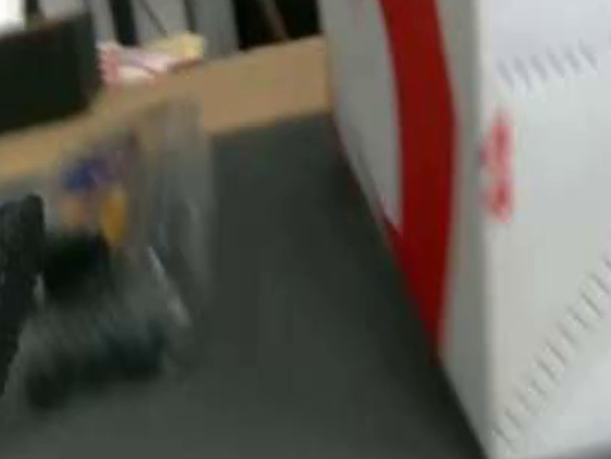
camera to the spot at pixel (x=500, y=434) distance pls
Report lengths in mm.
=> 226mm
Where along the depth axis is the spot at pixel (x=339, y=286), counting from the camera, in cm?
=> 35.6cm
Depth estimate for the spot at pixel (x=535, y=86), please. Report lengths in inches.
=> 7.8in
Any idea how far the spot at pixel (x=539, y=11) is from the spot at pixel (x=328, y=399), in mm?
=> 142mm
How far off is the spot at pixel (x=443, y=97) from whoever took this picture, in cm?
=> 21.9cm
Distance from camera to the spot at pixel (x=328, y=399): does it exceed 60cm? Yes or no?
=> No
